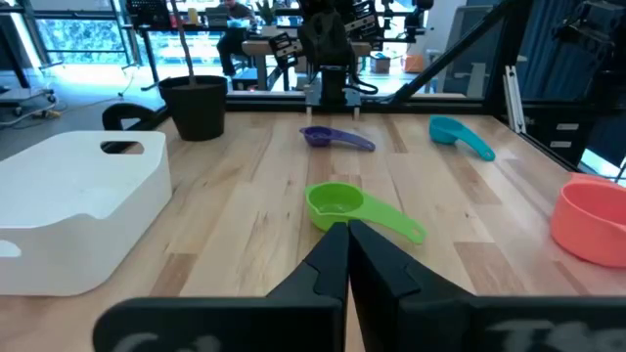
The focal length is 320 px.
(1) From the camera's view, to reach the orange cup at (588, 223), which way must the white basket at (85, 196) travel horizontally?
Solution: right
(2) In the wrist camera image, does the white basket at (85, 196) need to be moved right or left to be at the green cup at (339, 203)?
Solution: right
